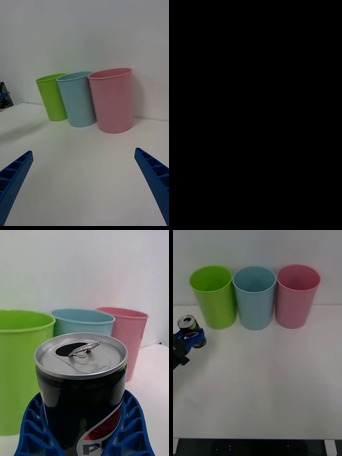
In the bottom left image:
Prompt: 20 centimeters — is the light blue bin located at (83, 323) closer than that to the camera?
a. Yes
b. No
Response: b

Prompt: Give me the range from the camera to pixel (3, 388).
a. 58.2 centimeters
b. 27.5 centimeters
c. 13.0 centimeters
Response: b

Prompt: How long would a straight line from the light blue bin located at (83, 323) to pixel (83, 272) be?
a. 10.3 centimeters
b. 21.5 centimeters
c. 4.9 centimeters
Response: b

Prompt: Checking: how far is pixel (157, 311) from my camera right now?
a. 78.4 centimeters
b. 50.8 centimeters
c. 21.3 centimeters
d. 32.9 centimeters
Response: a

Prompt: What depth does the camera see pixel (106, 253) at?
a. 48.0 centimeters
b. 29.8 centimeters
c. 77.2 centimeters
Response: a

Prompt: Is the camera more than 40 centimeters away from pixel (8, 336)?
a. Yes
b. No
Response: b

